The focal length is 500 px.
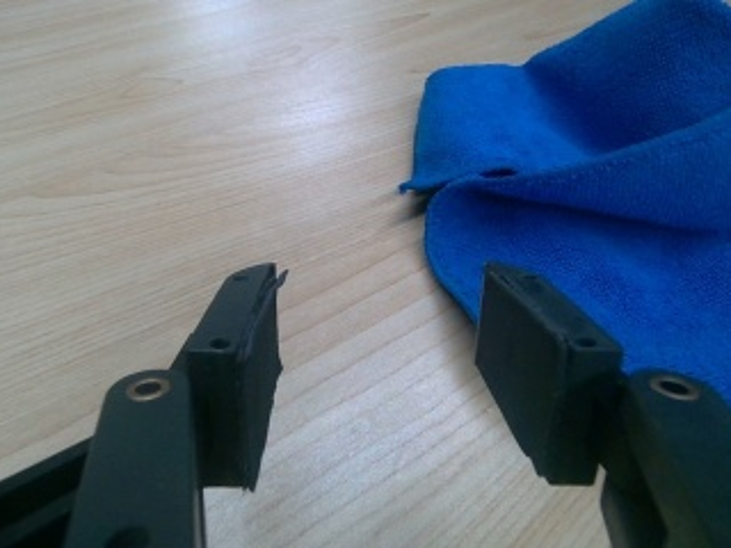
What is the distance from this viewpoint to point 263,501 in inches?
5.34

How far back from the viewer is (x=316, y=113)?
0.810 feet

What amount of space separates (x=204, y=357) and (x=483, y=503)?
0.107 m

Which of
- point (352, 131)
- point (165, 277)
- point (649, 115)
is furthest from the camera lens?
point (352, 131)

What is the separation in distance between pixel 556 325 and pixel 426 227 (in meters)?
0.125

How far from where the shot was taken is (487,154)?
21.1 centimetres

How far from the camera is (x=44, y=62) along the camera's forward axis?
0.249 metres

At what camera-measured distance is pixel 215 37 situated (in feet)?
0.923

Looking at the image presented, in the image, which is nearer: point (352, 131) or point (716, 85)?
point (716, 85)

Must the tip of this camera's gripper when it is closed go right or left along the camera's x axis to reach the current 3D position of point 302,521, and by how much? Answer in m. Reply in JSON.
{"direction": "left", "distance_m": 0.018}

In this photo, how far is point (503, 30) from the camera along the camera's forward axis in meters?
0.322

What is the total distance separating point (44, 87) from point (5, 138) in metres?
0.041

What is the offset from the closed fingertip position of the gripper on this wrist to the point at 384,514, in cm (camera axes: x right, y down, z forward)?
(0.4, 6.0, 2.4)

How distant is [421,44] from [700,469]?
29.2 centimetres

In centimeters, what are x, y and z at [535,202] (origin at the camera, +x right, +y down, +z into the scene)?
(6.5, -2.8, 19.5)

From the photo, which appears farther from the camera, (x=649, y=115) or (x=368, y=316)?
(x=649, y=115)

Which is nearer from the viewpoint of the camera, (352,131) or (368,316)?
(368,316)

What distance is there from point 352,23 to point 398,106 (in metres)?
0.088

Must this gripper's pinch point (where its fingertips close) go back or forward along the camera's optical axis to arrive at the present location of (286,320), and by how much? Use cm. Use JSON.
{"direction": "forward", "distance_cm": 5.8}

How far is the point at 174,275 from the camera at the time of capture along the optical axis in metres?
0.178

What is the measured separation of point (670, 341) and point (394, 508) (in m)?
0.108

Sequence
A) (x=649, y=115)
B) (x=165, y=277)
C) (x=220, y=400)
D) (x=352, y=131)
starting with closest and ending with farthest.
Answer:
(x=220, y=400) < (x=165, y=277) < (x=649, y=115) < (x=352, y=131)

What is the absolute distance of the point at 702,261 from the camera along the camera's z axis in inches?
7.64

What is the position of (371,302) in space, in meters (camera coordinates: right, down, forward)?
(0.002, 0.010, 0.181)

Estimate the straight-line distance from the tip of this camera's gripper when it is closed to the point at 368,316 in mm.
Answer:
64

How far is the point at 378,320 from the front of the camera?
0.177 metres

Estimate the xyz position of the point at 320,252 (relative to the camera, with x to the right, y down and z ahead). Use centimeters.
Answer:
(-1.8, -0.8, 19.3)
